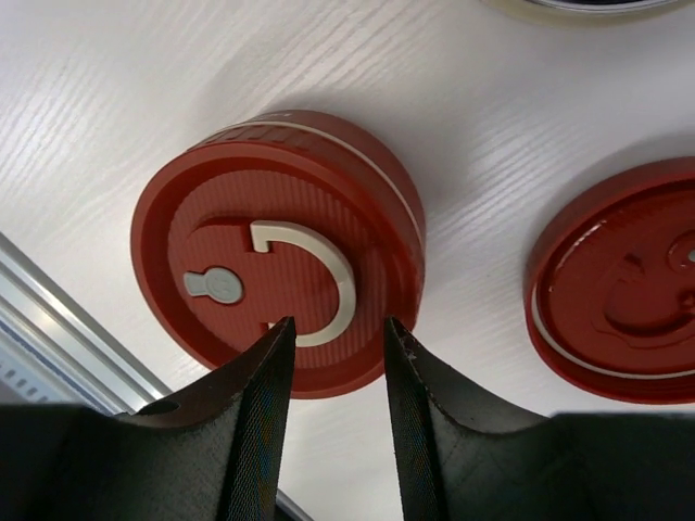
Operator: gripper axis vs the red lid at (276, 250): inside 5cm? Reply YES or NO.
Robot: YES
